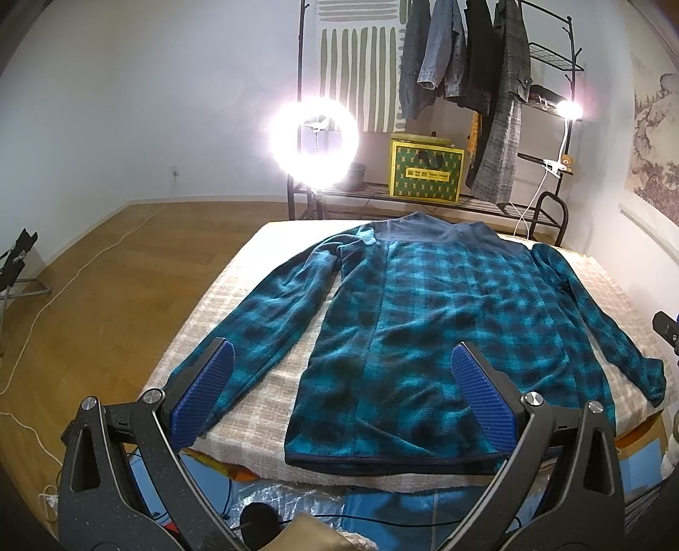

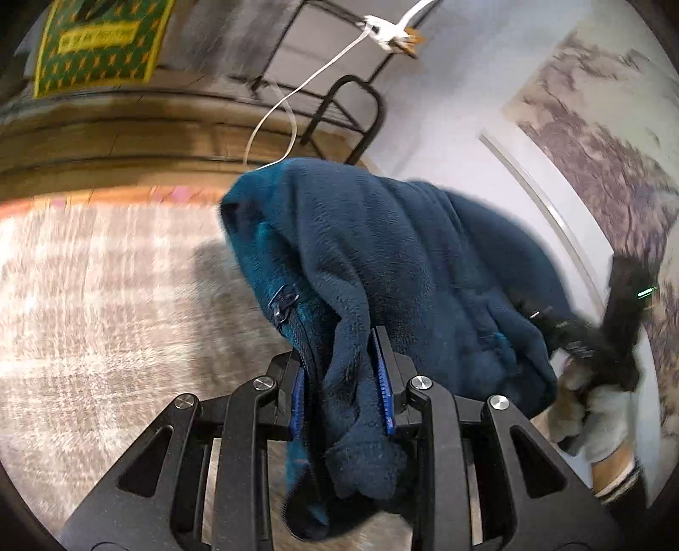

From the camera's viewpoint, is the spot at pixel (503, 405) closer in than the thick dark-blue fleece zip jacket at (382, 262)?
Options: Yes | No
Yes
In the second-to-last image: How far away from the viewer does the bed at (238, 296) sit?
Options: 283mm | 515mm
515mm
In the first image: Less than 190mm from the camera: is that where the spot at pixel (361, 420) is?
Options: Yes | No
No
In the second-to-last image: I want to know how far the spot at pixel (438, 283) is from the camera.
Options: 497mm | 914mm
497mm
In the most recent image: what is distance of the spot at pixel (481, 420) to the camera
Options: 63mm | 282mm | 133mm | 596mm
63mm
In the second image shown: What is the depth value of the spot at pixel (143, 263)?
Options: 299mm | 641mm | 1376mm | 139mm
139mm
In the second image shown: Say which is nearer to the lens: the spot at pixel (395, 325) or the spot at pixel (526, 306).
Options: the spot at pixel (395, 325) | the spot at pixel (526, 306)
the spot at pixel (395, 325)
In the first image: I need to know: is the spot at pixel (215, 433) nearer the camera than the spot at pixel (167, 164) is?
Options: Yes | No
Yes
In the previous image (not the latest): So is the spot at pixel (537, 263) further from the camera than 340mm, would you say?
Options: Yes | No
Yes
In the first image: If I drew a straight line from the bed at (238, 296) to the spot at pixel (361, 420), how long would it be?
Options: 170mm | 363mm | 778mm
363mm
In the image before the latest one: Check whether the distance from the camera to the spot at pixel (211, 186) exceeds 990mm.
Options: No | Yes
Yes
